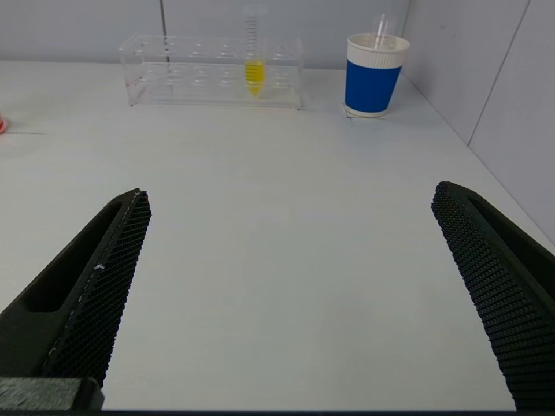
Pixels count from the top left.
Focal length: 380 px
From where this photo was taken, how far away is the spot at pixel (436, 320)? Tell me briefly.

About 10.1 inches from the camera.

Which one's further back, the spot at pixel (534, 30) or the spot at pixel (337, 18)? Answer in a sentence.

The spot at pixel (337, 18) is the farther one.

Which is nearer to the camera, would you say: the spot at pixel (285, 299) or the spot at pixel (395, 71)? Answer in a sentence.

The spot at pixel (285, 299) is closer.

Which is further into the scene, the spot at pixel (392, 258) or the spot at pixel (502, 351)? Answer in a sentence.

The more distant is the spot at pixel (392, 258).

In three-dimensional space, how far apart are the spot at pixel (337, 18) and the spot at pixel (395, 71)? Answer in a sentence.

They're about 8.8 inches apart.

